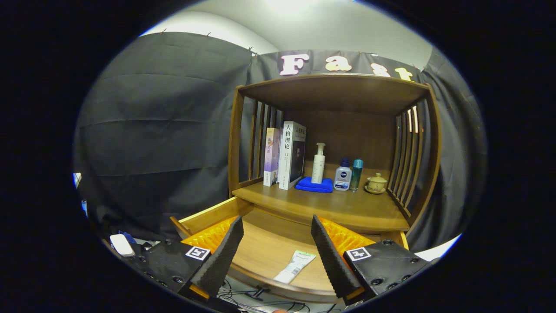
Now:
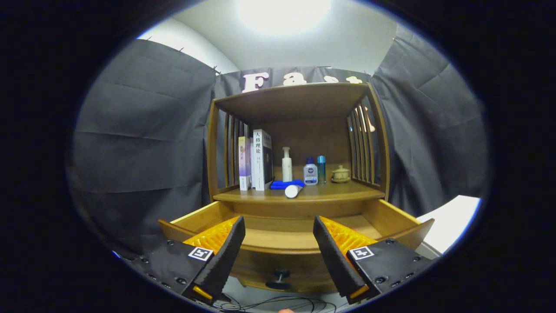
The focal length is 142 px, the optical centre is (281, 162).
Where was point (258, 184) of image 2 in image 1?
[282, 182]
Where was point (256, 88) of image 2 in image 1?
[295, 70]
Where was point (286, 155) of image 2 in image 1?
[319, 152]
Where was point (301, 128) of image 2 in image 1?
[342, 121]
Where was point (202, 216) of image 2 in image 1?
[215, 213]
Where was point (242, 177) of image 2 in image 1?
[267, 172]
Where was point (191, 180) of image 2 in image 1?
[221, 162]
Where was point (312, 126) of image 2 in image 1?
[355, 121]
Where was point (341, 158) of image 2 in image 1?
[381, 163]
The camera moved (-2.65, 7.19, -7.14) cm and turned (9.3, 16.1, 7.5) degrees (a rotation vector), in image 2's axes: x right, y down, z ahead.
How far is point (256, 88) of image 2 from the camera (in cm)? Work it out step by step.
In image 1: (295, 70)
Lens distortion: too large to triangulate
Depth by eye ~ 124.5 cm
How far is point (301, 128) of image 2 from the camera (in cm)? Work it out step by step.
In image 1: (342, 121)
Lens distortion: too large to triangulate
Depth by eye ~ 72.5 cm
